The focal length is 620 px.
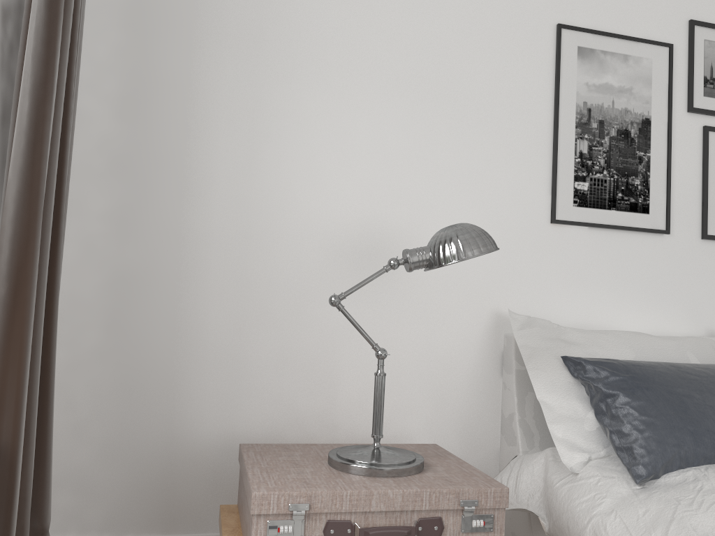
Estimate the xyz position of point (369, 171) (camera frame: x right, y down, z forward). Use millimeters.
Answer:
(42, -356, 2277)

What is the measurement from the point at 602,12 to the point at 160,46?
1.77 m

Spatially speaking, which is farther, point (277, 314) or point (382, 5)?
point (382, 5)

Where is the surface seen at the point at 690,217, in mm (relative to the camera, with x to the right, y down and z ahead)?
(1400, -213, 2605)

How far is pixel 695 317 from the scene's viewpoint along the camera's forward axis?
258 cm

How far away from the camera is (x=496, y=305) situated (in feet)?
7.78

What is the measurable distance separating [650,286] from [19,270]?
7.47 feet

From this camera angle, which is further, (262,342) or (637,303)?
(637,303)

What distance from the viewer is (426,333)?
2295mm

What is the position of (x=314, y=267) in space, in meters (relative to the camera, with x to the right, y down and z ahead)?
(-0.15, 0.00, 2.21)

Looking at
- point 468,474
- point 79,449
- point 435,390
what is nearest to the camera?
point 468,474

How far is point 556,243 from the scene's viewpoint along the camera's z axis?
2445 mm

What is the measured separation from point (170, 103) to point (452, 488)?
5.01ft

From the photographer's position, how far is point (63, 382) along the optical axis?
1.99 m

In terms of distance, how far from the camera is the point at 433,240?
5.85ft

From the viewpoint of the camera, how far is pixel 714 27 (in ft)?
8.78

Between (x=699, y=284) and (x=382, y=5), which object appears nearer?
(x=382, y=5)

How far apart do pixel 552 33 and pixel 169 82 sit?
4.96ft

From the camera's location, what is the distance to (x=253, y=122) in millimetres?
2184

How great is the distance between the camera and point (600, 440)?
189 centimetres

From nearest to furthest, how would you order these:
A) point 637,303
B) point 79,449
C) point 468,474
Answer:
point 468,474
point 79,449
point 637,303

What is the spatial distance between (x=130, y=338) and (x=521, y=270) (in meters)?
1.45

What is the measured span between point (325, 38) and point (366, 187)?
0.56 m
